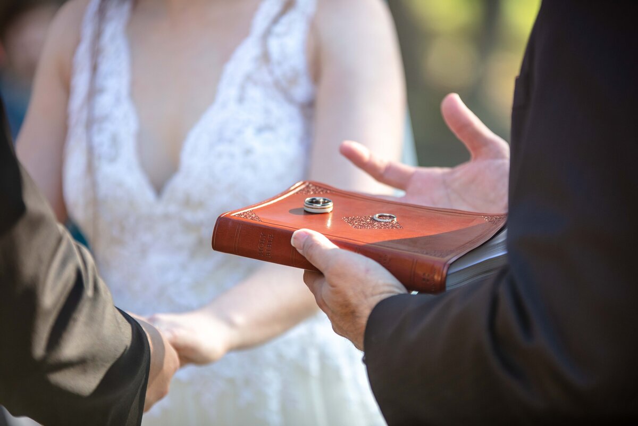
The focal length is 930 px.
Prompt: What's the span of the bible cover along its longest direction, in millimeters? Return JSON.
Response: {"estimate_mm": 210}

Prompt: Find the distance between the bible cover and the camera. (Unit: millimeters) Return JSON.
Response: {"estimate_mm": 698}

